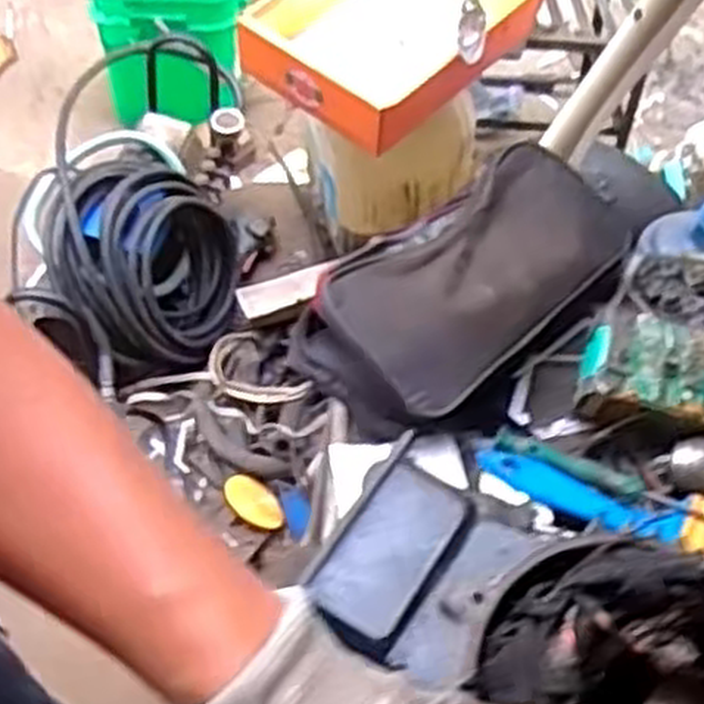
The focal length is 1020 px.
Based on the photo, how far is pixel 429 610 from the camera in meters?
0.39

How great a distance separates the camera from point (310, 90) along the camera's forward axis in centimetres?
140.6

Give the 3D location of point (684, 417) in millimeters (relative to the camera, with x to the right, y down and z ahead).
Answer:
(202, 40, 632)

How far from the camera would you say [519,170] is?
0.70 metres

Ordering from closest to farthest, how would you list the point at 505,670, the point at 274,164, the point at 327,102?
the point at 505,670 < the point at 327,102 < the point at 274,164

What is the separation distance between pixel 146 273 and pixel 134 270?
0.080ft

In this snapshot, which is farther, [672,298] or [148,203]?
[148,203]

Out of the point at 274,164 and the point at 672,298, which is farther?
the point at 274,164

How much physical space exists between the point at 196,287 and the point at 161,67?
44.4 cm

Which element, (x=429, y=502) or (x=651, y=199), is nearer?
(x=429, y=502)

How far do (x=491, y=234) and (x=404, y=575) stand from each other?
333 mm

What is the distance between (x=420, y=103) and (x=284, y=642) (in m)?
1.17

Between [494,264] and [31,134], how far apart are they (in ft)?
5.56

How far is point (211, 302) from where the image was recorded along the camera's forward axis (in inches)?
64.33

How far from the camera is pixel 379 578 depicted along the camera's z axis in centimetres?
39.4

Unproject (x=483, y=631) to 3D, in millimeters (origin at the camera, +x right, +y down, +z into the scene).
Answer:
(51, 107, 389)

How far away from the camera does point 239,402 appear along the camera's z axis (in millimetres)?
1543

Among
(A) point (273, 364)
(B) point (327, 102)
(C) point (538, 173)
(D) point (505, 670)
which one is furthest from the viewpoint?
(A) point (273, 364)

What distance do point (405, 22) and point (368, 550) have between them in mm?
1236

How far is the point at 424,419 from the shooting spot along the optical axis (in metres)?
0.60

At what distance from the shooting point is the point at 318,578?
38.6cm

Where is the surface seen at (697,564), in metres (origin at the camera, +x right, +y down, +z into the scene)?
(0.122, 0.075, 0.364)

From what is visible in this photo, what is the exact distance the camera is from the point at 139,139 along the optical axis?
164.6 centimetres
